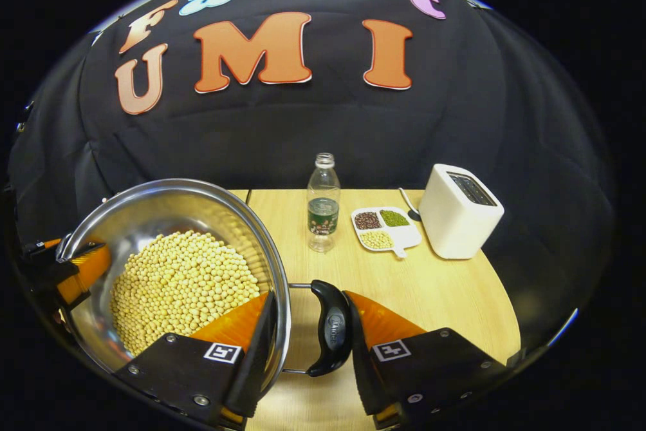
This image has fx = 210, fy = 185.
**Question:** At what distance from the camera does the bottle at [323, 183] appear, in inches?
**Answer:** 13.1

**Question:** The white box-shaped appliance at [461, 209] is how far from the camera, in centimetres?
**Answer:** 30.4

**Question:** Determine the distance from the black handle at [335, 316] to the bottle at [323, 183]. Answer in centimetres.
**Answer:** 25.6

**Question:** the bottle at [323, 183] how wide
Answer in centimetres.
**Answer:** 5.4

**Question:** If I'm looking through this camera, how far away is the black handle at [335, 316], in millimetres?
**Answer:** 101

